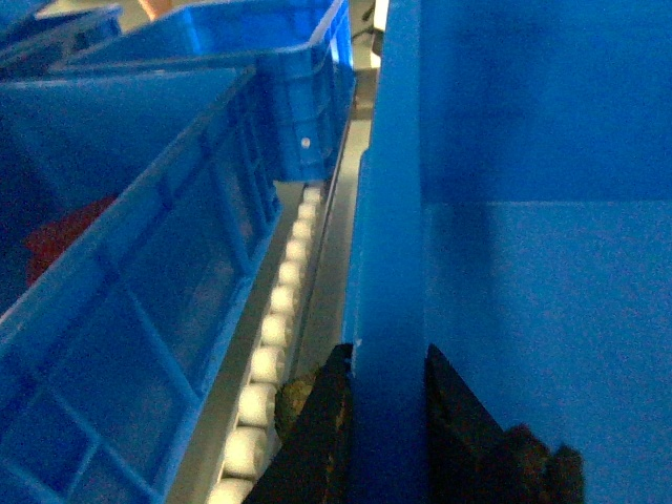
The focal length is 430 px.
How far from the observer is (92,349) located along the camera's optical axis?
20.8 cm

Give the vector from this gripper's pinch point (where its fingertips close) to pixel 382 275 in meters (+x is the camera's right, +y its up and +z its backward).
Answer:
(0.000, 0.019, 0.000)

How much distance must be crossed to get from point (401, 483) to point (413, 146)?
0.302 feet

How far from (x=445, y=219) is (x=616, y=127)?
0.383 feet

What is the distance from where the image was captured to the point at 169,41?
741mm

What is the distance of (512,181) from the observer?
11.62 inches

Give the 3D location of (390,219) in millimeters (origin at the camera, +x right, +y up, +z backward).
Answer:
(11, 11, -111)

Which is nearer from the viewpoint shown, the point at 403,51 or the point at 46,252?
the point at 403,51

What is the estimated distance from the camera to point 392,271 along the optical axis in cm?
10.1

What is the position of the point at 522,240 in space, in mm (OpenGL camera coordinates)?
(119, 15, -287)

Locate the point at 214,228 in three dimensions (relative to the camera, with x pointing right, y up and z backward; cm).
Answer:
(-10.7, 2.8, -34.4)

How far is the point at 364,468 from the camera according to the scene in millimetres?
77

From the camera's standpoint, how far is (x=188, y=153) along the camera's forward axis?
0.983 ft

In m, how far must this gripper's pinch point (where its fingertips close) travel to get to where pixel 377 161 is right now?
0.058

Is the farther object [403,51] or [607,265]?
[607,265]

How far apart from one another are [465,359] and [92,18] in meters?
0.873

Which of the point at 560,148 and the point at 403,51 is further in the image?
the point at 560,148

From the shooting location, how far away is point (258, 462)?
300 mm

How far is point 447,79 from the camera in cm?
23.7

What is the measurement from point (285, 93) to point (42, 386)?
0.380 m

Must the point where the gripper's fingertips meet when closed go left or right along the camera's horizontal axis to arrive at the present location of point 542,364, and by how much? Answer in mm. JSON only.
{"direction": "right", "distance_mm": 103}

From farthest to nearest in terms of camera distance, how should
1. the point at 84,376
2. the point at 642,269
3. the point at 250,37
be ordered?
1. the point at 250,37
2. the point at 642,269
3. the point at 84,376

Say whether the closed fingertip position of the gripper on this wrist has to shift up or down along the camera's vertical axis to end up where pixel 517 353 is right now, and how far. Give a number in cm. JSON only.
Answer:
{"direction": "down", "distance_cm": 3.1}

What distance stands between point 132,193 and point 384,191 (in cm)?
18.1

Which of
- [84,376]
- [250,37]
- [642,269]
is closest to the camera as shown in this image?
[84,376]

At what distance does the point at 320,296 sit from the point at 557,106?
10.59 inches

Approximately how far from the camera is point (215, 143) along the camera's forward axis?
1.117 feet
